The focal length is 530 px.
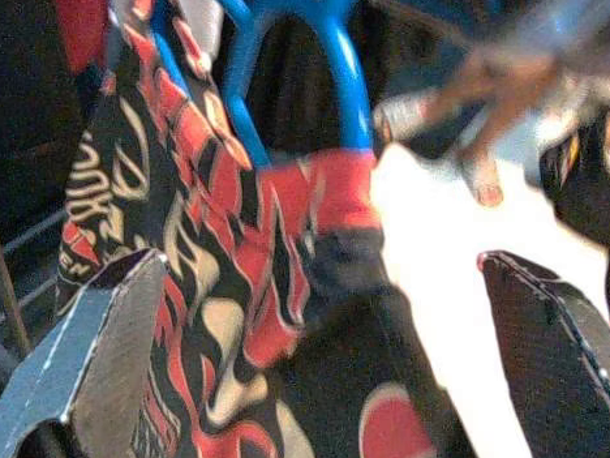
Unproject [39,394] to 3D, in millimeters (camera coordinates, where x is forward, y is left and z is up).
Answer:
(68, 34, -21)

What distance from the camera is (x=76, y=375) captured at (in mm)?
69

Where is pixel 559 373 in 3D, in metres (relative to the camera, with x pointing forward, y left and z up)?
(0.082, -0.038, -0.022)

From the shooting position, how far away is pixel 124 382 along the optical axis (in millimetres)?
82

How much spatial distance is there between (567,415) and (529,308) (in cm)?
1.8

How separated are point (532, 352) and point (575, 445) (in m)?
0.02

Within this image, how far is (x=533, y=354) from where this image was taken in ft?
0.30

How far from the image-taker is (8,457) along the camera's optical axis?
0.212ft

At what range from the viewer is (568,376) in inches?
3.13

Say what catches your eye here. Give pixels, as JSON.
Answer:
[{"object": "hanger", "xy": [351, 78]}, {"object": "garment", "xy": [232, 229]}]

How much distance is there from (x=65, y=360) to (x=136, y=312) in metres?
0.02

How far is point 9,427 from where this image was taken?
0.217 feet

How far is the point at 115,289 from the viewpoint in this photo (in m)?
0.09

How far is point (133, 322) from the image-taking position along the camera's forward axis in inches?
3.47
